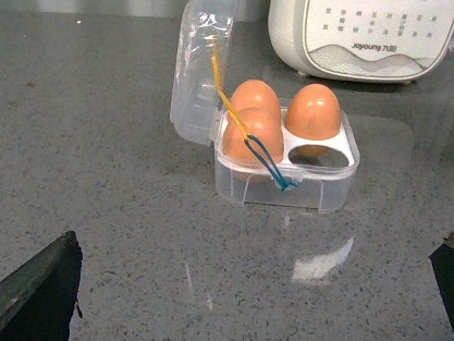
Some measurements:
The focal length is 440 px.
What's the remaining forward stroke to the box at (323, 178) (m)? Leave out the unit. 0.165
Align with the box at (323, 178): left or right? right
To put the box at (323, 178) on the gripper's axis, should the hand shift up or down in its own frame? down
